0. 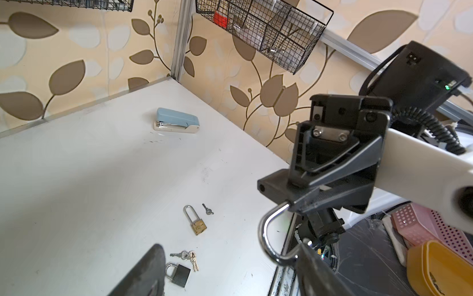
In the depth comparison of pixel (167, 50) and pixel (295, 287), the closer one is pixel (295, 287).
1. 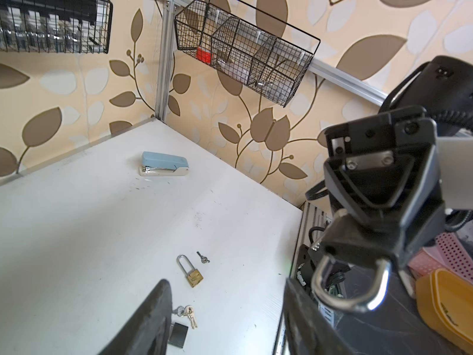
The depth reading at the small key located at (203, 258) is 49.4 centimeters.
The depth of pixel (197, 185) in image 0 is 55.4 centimeters.
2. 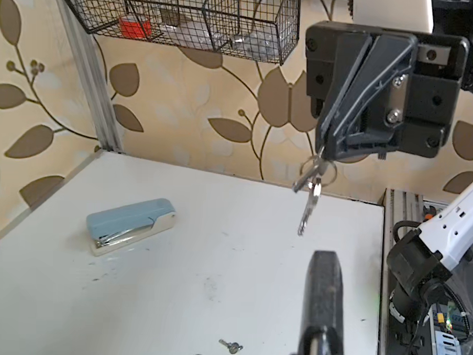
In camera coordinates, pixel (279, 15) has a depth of 52.3 centimeters.
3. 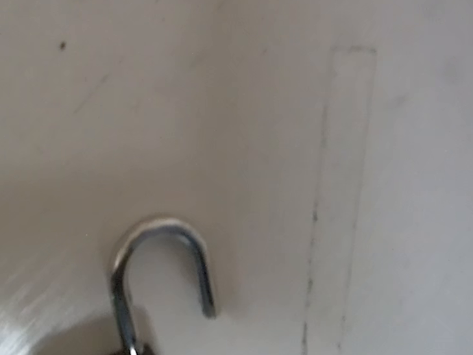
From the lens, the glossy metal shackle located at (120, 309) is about 10.3 centimeters away.
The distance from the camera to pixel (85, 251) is 9.7 centimeters.
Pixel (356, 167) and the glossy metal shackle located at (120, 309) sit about 6.8 centimeters from each other.
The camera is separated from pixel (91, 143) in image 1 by 64.1 centimeters.
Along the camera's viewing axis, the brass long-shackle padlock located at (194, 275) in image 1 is 45.0 centimeters out.
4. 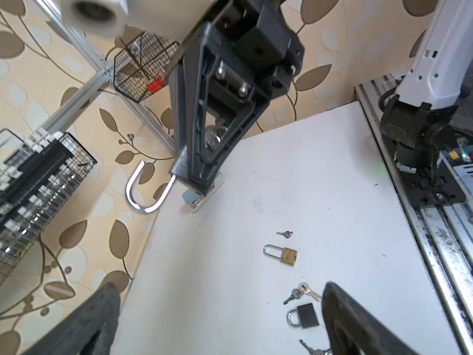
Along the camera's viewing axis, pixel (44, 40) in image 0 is 43.8 centimeters out.
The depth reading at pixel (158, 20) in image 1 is 65.9 centimeters.
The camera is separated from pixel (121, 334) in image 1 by 6.1 centimeters.
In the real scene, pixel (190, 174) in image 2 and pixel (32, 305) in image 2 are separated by 37.2 centimeters, point to point.
